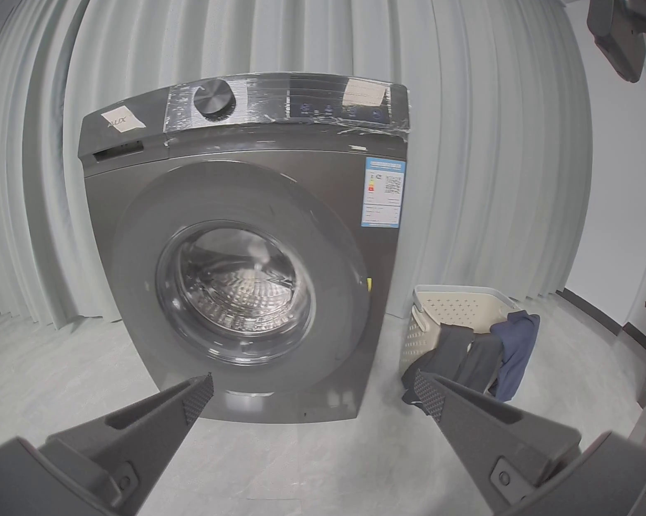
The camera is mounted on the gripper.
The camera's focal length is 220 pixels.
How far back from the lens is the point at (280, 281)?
The point at (280, 281) sits about 0.400m away.

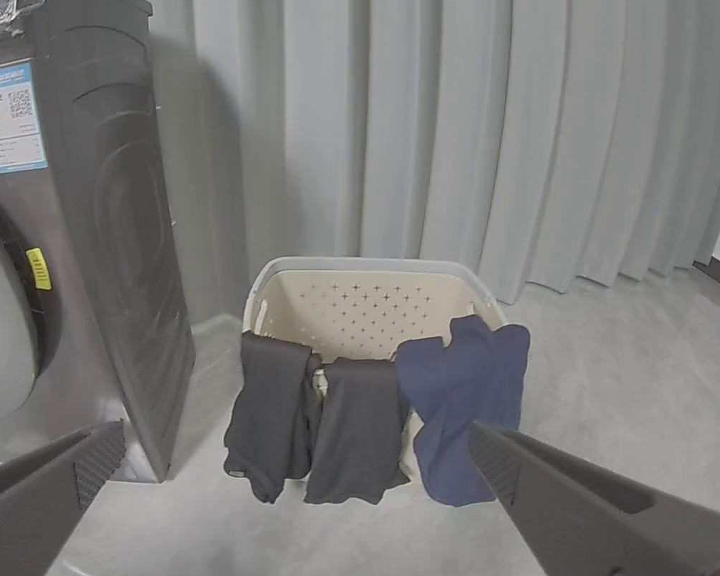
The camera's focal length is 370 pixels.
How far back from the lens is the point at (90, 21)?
The point at (90, 21) sits about 0.306m away.

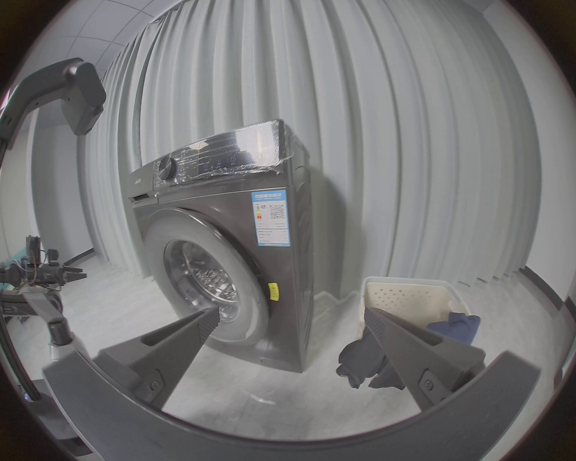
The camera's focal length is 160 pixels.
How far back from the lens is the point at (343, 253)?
The point at (343, 253) sits about 0.809m away.

